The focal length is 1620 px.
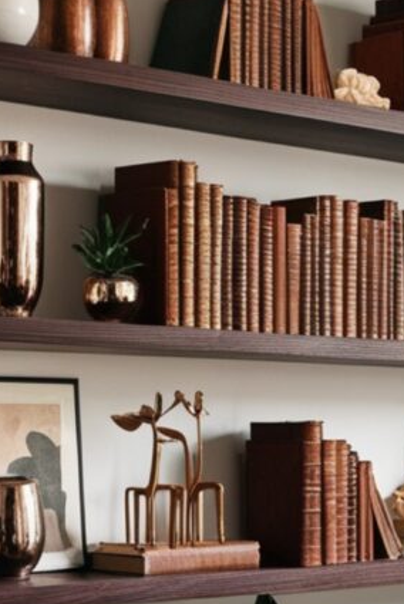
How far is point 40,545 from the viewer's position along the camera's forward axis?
2974 millimetres

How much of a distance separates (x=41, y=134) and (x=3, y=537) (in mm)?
815

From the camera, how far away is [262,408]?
11.7 ft

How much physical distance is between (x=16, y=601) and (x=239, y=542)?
2.11 feet

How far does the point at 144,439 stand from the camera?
11.0ft

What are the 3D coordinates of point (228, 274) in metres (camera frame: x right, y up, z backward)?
(0.05, 0.05, -3.23)

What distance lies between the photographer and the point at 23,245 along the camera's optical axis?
2.98 m

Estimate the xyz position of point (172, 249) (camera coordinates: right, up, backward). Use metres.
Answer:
(-0.06, 0.10, -3.12)

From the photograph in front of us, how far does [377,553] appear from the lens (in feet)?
11.6

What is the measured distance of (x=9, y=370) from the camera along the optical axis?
124 inches

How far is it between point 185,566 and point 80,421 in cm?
36

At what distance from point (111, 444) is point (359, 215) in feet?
2.53

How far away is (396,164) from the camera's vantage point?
12.7 ft

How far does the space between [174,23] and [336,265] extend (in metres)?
0.61

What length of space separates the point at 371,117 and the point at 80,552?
1.09 m

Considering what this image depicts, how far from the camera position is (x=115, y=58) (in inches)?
122

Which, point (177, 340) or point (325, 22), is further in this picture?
point (325, 22)

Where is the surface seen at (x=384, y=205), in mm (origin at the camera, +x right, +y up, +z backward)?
(404, 213, -3574)

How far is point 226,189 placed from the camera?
3.52m

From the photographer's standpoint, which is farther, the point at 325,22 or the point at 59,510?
the point at 325,22
